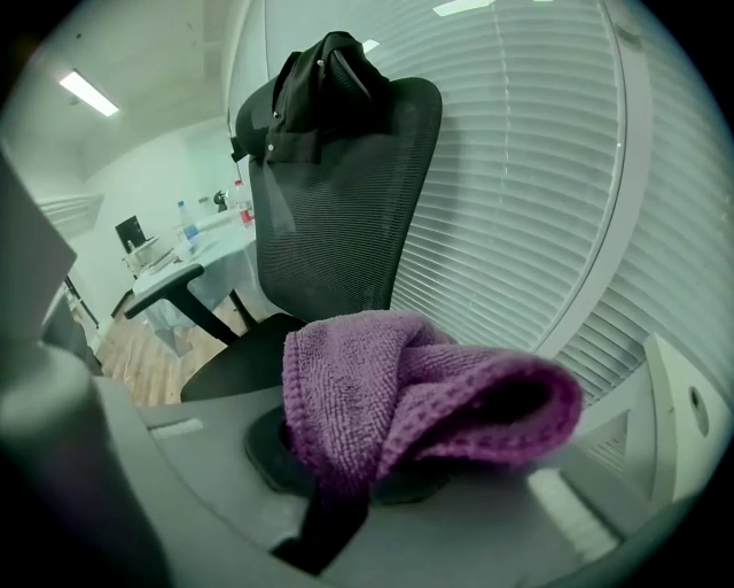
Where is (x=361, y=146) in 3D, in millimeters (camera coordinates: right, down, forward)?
(-4, -242, 247)

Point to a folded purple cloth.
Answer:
(401, 395)

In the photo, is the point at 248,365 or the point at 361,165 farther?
the point at 248,365

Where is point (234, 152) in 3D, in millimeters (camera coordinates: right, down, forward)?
(-341, -358, 320)

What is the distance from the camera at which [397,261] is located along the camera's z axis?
278mm

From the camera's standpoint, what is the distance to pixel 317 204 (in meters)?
0.328

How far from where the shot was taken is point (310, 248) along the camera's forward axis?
14.64 inches

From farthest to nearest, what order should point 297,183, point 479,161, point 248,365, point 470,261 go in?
point 248,365
point 297,183
point 470,261
point 479,161

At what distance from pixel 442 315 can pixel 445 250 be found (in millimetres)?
166

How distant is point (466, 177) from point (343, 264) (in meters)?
0.273

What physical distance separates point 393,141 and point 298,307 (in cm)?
44.6

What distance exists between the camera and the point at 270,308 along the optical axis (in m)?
0.641

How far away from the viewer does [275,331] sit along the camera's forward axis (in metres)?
0.542

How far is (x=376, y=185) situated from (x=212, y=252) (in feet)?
2.129

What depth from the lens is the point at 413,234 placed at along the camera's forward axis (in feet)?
1.235

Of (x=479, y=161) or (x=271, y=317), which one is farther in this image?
(x=271, y=317)

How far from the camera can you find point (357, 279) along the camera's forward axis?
33.3 centimetres

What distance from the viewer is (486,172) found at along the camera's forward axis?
0.207 m
